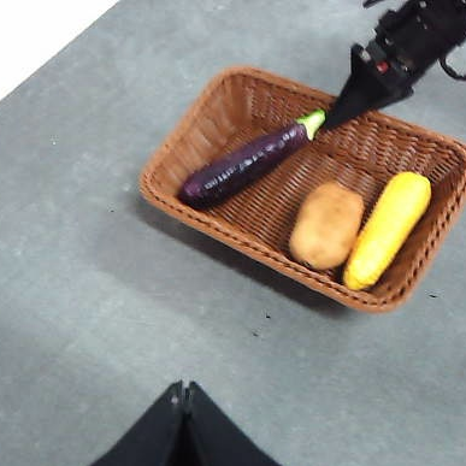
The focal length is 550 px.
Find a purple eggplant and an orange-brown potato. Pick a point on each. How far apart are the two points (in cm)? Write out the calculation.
Purple eggplant: at (247, 165), depth ≈ 58.6 cm
Orange-brown potato: at (326, 225), depth ≈ 54.5 cm
Difference across the image ≈ 10.2 cm
Depth difference = 58.6 - 54.5 = 4.1 cm
Distance = sqrt(difference across the image^2 + depth difference^2) = sqrt(10.2^2 + 4.1^2) = 11.0 cm
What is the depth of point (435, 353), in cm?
52.2
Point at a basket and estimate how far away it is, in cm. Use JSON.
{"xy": [214, 111], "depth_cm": 63.9}
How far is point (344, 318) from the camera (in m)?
0.551
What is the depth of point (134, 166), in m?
0.716
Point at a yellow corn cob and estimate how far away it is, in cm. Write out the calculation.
Pixel: (387, 228)
Opposite edges: (366, 220), (403, 242)
Size in pixels = sqrt((403 - 366)^2 + (242 - 220)^2) = 43 px
Physical size ≈ 4.1 cm
Distance from the camera = focal length * physical size / size in pixels = 550 * 4.1 / 43 = 52.4 cm
